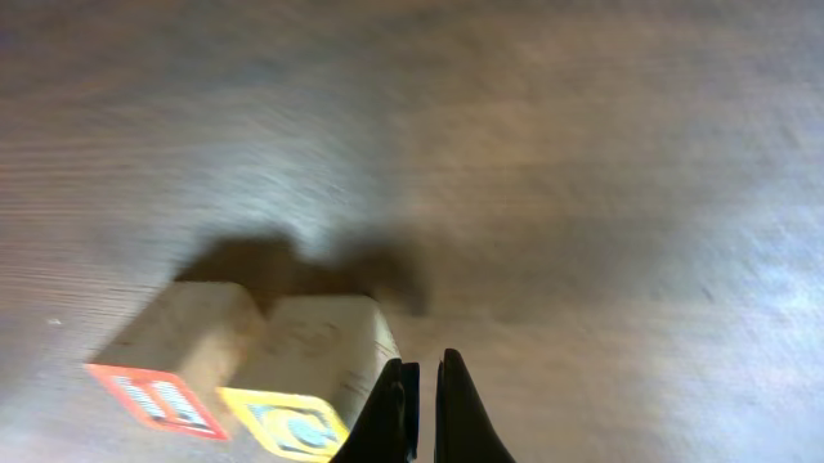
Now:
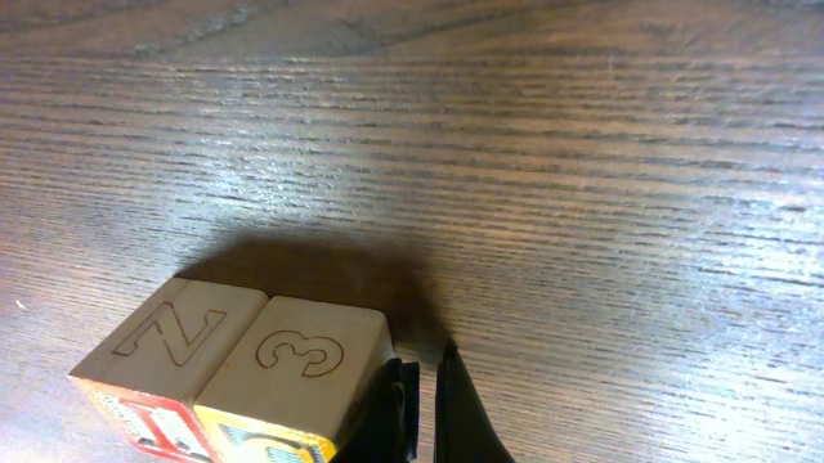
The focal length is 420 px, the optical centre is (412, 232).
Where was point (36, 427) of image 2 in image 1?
[84, 436]
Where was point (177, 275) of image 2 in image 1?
[173, 280]
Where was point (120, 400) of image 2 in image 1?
[131, 382]
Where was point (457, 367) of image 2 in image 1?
on the gripper
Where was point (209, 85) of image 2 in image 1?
[171, 117]
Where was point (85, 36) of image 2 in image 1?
[72, 89]
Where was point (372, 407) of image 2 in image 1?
on the gripper
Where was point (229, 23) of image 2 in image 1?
[177, 67]
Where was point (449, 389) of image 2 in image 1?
on the gripper
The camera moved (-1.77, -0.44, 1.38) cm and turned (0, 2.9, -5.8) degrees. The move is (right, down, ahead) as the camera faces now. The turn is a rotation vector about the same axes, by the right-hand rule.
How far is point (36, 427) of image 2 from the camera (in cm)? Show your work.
In image 1: (84, 436)
Lens distortion: small
Corrected for the turn = (84, 436) rotated by (0, -2.9, 5.8) degrees = (28, 408)
Disparity in y = 408 − 427 = -19 px
Pixels from centre = 408 − 232 = 176 px
Depth = (focal length × move down − pixels from centre × move ahead) / disparity = (420 × (-0.44) − 176 × 1.38) / (-19) = (-184.8 − 242.88) / (-19) = -427.68 / (-19) = 22.5 cm
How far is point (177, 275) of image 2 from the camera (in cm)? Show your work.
In image 1: (173, 280)
Lens distortion: small
Corrected for the turn = (173, 280) rotated by (0, -2.9, 5.8) degrees = (140, 255)
Disparity in x = 140 − 177 = -37 px
Pixels from centre = 140 − 412 = -272 px
Depth = (focal length × move right − pixels from centre × move ahead) / disparity = (420 × (-1.77) − (-272) × 1.38) / (-37) = (-743.4 − (-375.36)) / (-37) = -368.04 / (-37) = 9.9 cm
